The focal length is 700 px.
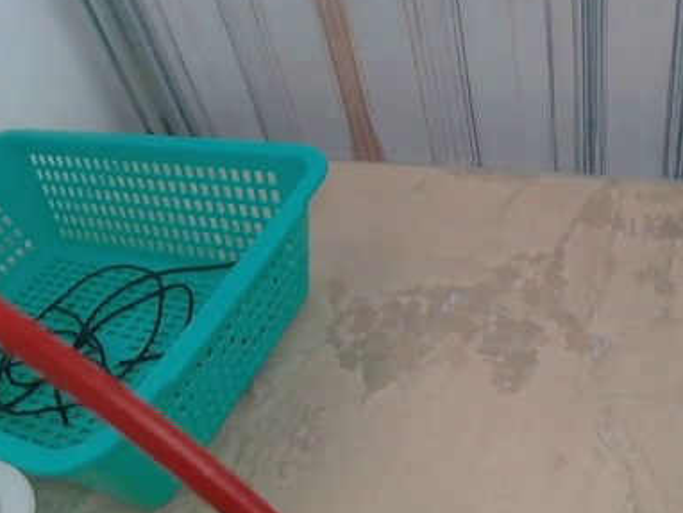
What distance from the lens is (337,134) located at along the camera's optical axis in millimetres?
730

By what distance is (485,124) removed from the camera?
64.5 centimetres

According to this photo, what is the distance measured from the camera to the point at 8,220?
62.5cm

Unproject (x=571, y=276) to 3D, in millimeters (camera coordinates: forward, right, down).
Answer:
(470, 157, 14)

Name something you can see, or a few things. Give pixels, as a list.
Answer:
- red cable (81,369)

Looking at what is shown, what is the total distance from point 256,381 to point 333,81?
0.341 metres

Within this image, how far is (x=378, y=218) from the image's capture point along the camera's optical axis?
0.574 metres

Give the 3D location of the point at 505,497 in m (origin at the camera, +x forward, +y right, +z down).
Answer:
(0.356, 0.087, 0.128)

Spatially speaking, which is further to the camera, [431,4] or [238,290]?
[431,4]

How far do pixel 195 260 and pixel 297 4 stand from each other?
0.842 feet

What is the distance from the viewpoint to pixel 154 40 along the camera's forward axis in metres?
0.755

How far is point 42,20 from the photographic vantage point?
2.468 ft

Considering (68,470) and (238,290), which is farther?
(238,290)

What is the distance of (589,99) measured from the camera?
585 millimetres

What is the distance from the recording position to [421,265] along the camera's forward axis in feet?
1.692

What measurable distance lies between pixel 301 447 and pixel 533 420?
5.45 inches

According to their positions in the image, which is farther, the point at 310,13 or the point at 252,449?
the point at 310,13

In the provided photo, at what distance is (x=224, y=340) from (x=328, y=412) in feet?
0.272
